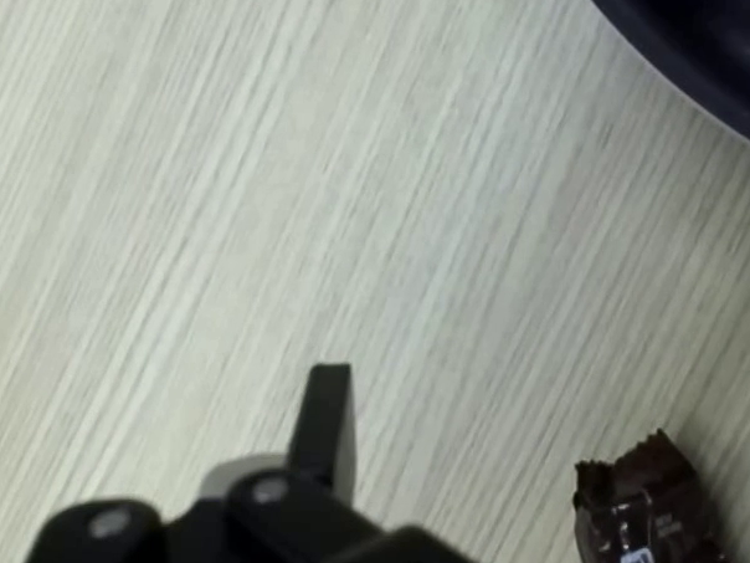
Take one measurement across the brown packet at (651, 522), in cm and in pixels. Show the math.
Real size: about 3.4 cm
Opposite edges: (578, 549), (713, 501)
Size in the image = sqrt((713 - 578)^2 + (549 - 501)^2) = 143 px
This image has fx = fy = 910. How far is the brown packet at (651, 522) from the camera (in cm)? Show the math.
Distance = focal length * real size / size in the image = 910 * 3.4 / 143 = 21.6 cm
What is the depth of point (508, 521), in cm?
23.8
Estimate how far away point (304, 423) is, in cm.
13.5
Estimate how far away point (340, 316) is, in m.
0.26
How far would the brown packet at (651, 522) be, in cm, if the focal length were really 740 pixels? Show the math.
Distance = focal length * real size / size in the image = 740 * 3.4 / 143 = 17.6 cm
